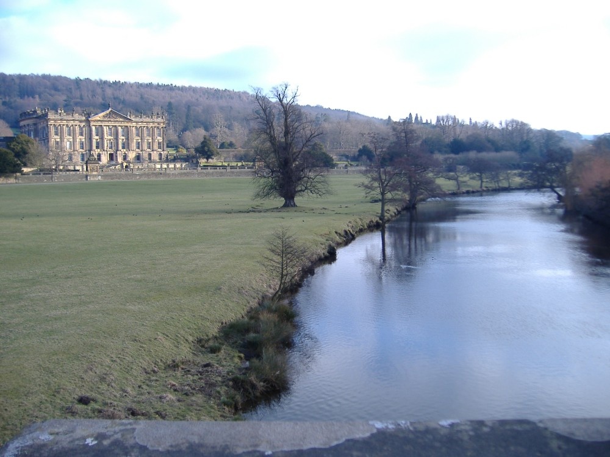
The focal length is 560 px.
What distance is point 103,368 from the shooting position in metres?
10.8

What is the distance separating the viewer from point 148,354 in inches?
471

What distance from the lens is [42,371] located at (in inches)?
399

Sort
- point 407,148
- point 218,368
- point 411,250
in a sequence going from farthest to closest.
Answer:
point 407,148, point 411,250, point 218,368

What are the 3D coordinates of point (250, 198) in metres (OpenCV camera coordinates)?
(-5.33, -2.95, 55.12)

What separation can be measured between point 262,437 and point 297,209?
126 ft

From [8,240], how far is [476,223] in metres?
30.2

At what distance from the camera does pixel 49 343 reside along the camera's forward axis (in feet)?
37.8

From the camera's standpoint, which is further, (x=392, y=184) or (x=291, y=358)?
(x=392, y=184)

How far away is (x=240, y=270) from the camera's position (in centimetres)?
1977

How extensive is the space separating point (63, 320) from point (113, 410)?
4619mm

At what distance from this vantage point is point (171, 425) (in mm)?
5801

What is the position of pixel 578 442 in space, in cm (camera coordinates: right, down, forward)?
(253, 199, 523)

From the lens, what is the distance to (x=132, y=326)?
515 inches

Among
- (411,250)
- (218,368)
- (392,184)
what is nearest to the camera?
(218,368)

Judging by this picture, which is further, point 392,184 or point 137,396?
point 392,184

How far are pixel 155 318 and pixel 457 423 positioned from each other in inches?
381

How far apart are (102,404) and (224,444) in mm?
4967

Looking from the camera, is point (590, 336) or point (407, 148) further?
point (407, 148)

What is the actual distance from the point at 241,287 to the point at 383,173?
28.7m

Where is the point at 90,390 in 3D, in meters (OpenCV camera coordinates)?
(-3.76, 2.85, 9.88)

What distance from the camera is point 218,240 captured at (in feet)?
86.8

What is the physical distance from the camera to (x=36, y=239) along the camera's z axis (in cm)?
2538
